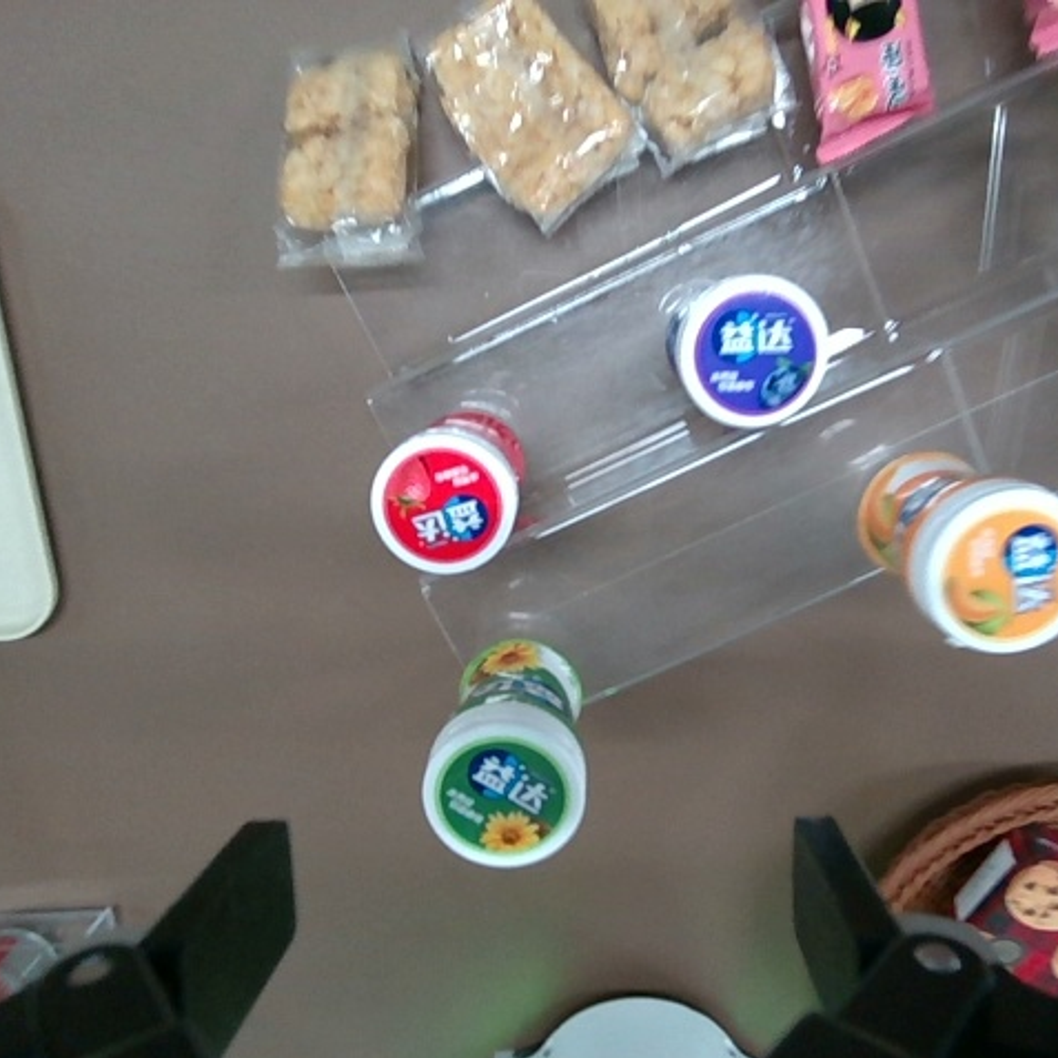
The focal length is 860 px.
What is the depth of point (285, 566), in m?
0.51
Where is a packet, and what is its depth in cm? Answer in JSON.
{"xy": [553, 134], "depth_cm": 40.9}
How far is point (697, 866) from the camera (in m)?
0.56
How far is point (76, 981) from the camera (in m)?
0.09
